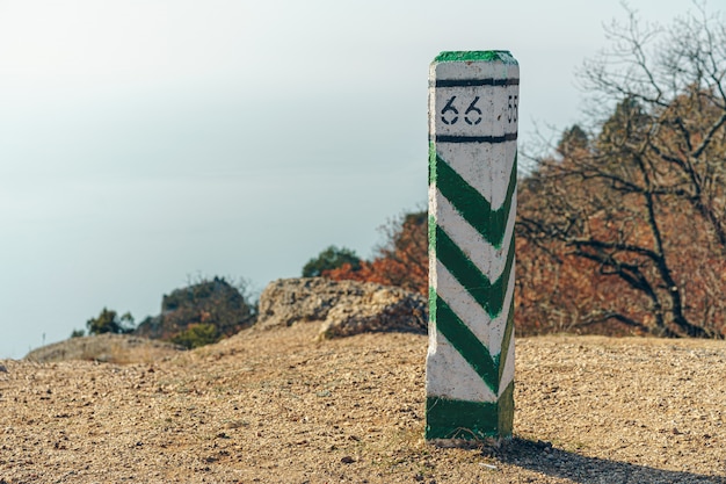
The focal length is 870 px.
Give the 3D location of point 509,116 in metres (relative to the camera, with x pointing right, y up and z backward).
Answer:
(0.78, 0.67, -4.66)

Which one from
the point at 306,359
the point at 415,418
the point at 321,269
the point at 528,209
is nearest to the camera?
the point at 415,418

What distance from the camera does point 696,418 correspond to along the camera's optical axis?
5.52m

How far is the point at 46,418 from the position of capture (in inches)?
236

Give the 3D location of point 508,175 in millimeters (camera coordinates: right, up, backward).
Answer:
(779, 354, -4660)

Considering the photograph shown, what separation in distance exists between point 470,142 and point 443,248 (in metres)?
0.59

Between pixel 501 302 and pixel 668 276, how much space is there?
1147 cm

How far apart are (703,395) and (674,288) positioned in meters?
9.13

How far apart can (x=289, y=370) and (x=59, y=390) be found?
5.99 ft

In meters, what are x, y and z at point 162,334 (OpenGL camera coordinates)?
(-5.04, -2.34, -21.92)

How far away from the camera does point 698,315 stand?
51.3ft

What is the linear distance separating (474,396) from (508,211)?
3.37 ft

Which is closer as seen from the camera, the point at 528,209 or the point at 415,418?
the point at 415,418

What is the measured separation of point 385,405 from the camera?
19.1 ft

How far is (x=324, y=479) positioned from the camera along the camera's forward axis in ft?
14.7

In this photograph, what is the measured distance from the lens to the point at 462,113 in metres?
4.56

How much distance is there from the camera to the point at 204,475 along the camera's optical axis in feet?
15.1

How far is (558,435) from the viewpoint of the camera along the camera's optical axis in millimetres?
5246

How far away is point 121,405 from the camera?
6250 mm

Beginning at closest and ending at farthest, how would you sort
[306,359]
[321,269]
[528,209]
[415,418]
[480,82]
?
[480,82] < [415,418] < [306,359] < [528,209] < [321,269]

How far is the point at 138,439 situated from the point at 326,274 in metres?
18.8

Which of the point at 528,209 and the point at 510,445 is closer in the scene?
the point at 510,445

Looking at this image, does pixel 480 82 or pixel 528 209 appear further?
pixel 528 209
